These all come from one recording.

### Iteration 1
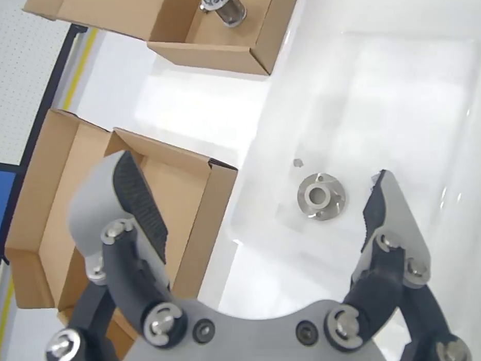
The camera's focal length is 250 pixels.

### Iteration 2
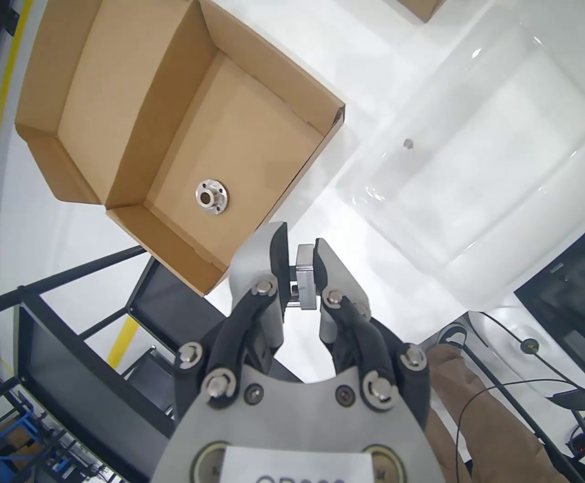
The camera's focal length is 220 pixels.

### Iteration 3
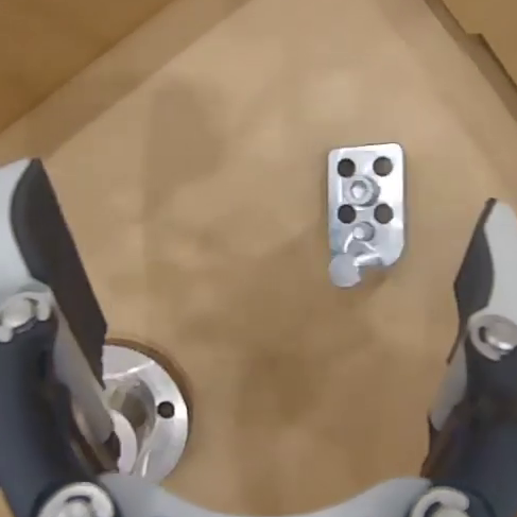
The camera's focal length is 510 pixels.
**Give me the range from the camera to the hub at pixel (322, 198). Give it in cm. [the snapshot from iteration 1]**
28.8

